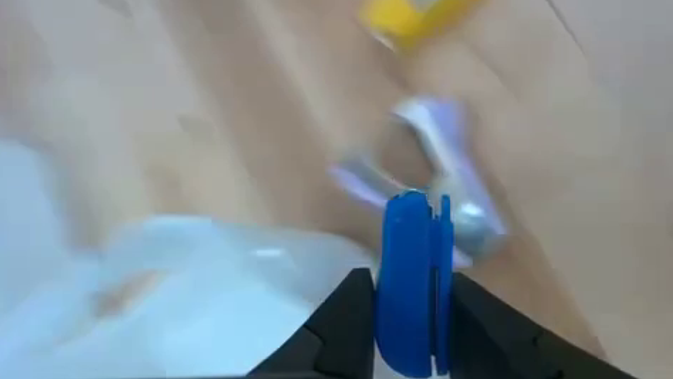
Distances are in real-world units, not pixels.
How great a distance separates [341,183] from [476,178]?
0.168 ft

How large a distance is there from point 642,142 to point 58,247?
0.833ft

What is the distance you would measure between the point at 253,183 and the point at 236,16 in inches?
2.77

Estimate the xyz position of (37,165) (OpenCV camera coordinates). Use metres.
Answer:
(-0.147, -0.012, 0.239)

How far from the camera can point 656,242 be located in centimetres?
13.2

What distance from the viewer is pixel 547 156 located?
0.146 m

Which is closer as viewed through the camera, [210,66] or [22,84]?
[210,66]

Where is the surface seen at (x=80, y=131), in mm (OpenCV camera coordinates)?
(-124, -28, 235)

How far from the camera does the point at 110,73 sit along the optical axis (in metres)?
0.227

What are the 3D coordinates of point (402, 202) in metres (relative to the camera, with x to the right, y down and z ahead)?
(0.014, 0.003, 0.095)

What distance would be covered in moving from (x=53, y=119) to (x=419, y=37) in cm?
19.0

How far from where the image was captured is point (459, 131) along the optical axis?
15.5 centimetres

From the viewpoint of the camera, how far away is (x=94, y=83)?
0.231 m

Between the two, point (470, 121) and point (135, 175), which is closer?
point (470, 121)

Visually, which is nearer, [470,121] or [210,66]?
[470,121]

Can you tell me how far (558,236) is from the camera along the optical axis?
143mm

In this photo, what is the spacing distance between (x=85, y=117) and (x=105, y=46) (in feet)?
0.116

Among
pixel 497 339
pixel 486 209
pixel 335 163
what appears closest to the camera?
pixel 497 339

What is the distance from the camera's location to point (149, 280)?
0.210 m

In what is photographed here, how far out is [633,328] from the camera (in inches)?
5.24

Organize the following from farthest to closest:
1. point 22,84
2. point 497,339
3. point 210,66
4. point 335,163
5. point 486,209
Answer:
point 22,84 → point 210,66 → point 335,163 → point 486,209 → point 497,339

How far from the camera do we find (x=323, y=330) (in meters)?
0.073

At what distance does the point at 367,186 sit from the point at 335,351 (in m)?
0.109
